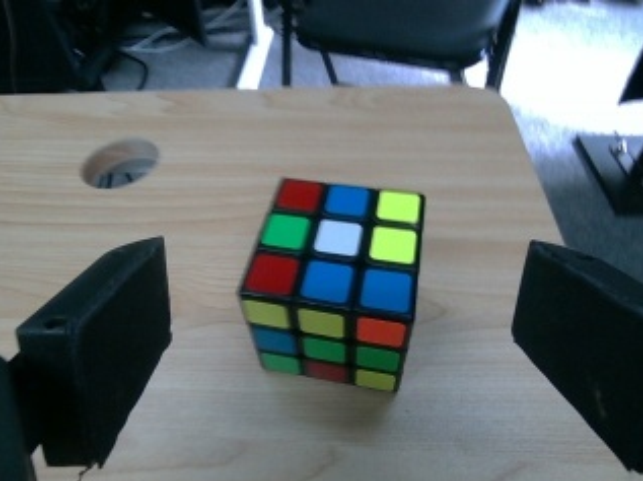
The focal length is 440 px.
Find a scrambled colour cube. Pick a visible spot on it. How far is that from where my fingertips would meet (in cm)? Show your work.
Where the fingertips would meet: at (332, 268), depth ≈ 11.2 cm
Scrambled colour cube: at (329, 283), depth ≈ 14.0 cm
Ahead = object depth - fingertip depth = 14.0 - 11.2 = 2.8 cm
Right of the fingertips ≈ 0.1 cm
Down from the fingertips ≈ 0.6 cm
Straight-line distance = sqrt(ahead^2 + right^2 + down^2) = sqrt(2.8^2 + 0.1^2 + 0.6^2) = 2.9 cm
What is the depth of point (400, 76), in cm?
147.2
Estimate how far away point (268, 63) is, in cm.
159.7
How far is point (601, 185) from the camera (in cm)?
108.8
